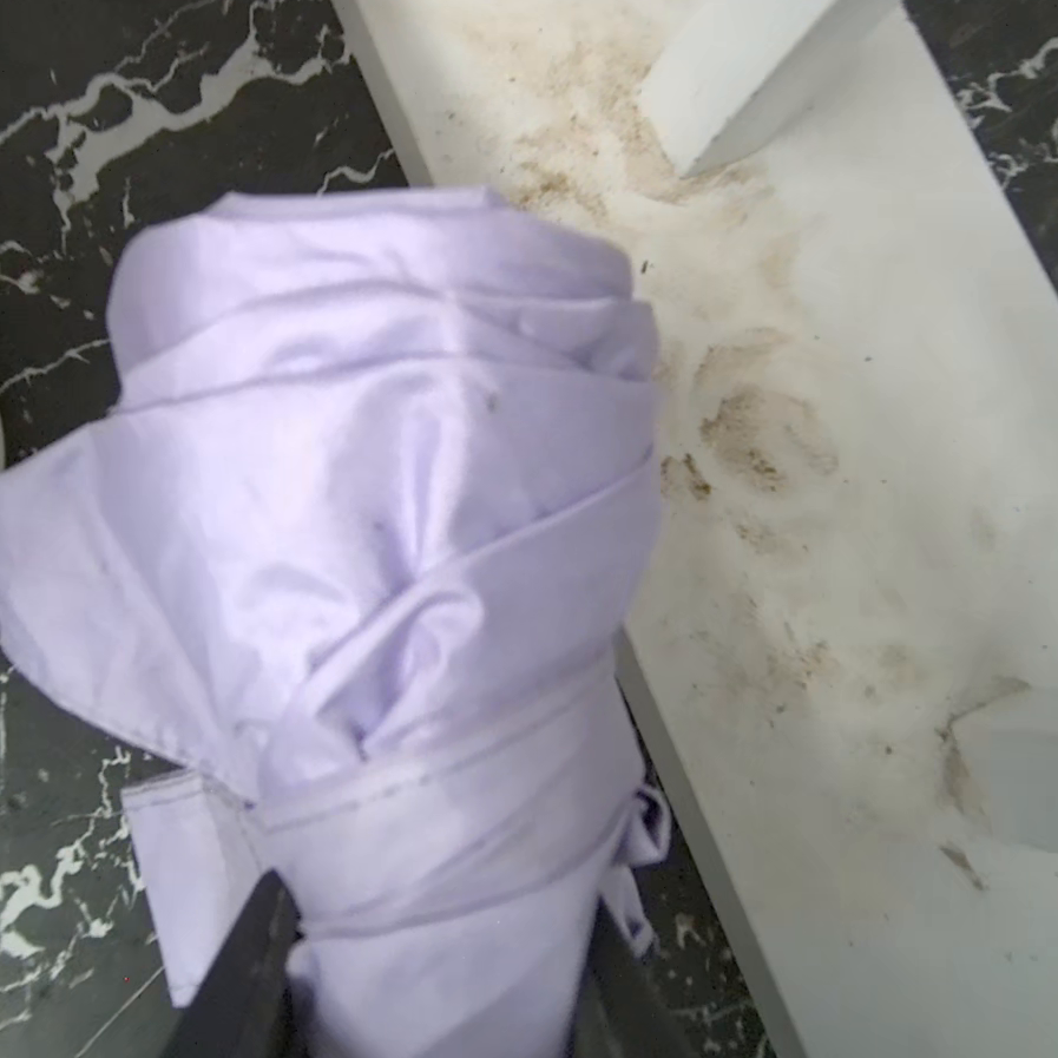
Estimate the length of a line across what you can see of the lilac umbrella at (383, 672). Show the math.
True size ≈ 6.7 cm
Edges: (32, 679), (612, 668)
Size in pixels = √((612 - 32)² + (679 - 668)²) = 580 px
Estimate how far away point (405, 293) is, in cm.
7.5
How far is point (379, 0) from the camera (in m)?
0.195
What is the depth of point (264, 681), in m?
0.072
